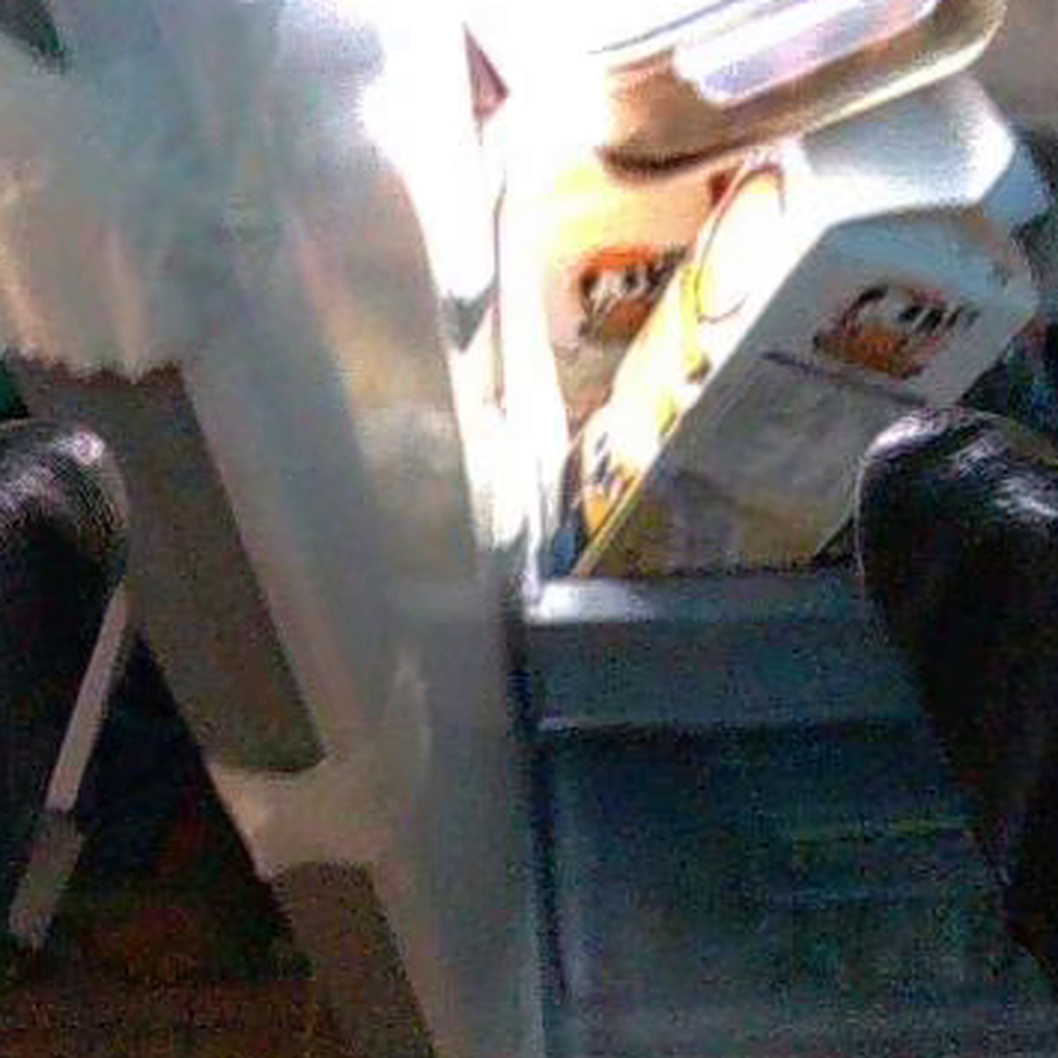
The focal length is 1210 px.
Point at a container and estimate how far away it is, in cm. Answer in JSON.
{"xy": [850, 281], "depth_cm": 31.5}
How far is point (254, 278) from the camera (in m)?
0.156
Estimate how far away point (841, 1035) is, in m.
0.391
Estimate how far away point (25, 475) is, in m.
0.086
